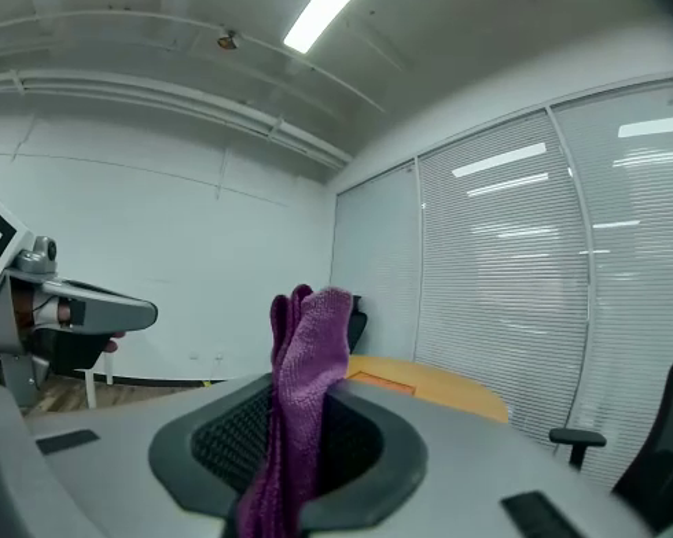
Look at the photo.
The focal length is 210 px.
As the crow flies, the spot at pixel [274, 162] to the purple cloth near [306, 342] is 277.9 centimeters.
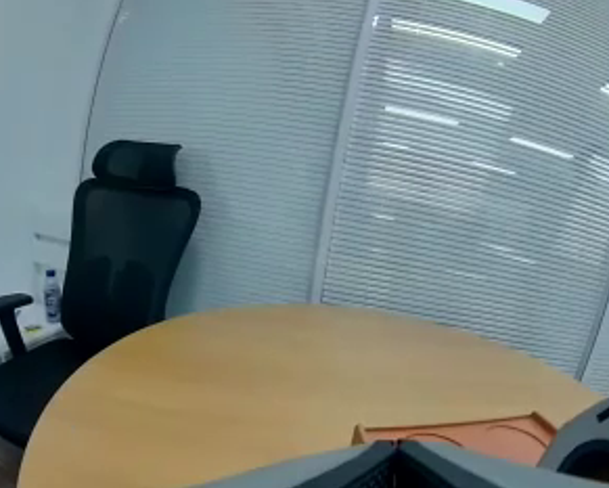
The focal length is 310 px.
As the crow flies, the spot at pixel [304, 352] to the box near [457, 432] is 37.6 centimeters.
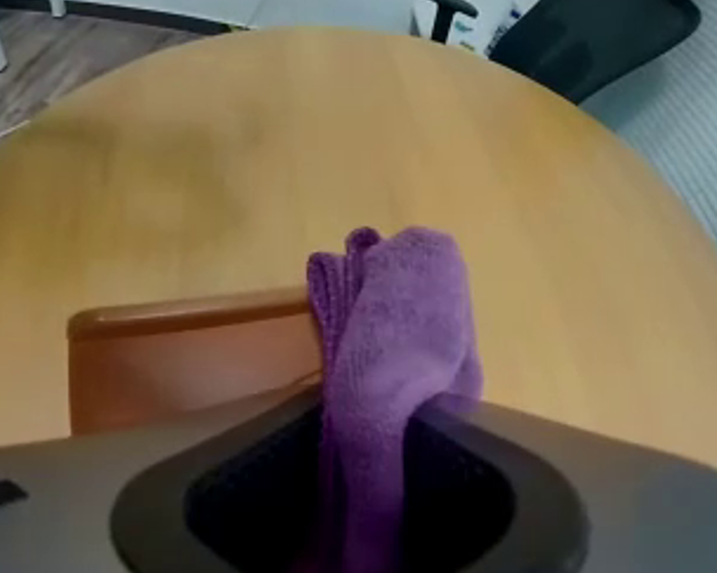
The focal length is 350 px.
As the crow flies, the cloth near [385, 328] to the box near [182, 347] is 7.5 centimeters.
